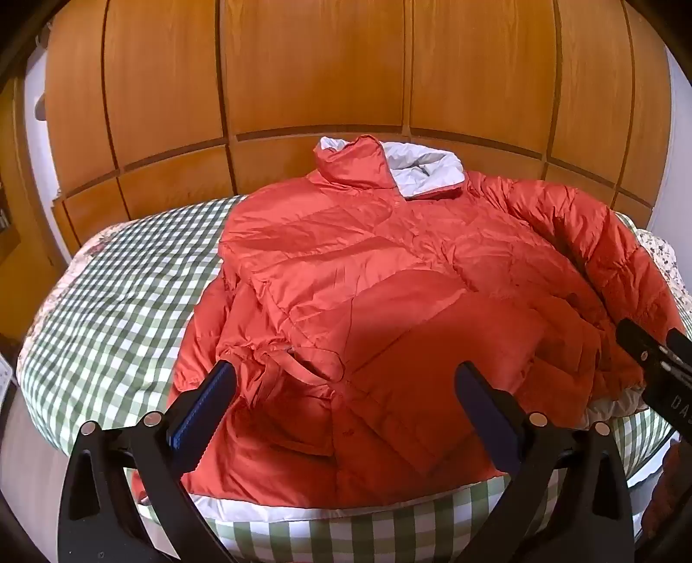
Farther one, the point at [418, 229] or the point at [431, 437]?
the point at [418, 229]
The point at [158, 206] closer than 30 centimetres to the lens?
no
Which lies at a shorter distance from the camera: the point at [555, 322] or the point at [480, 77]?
the point at [555, 322]
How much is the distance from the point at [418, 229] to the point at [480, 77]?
about 34.5 centimetres
